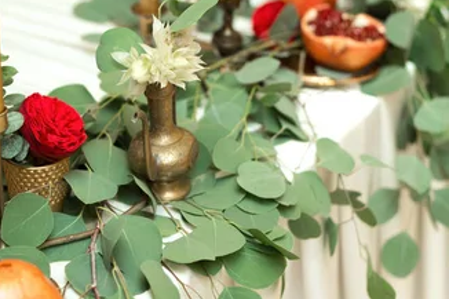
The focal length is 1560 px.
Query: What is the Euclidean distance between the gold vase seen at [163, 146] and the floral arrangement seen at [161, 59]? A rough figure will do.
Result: 0.1m
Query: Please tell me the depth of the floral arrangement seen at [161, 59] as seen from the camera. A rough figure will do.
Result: 1.3m
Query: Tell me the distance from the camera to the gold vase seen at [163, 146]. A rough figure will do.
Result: 1.4m
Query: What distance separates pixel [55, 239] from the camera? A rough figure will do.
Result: 1.3m
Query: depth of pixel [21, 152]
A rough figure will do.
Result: 1.3m
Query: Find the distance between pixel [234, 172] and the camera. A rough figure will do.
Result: 1.4m
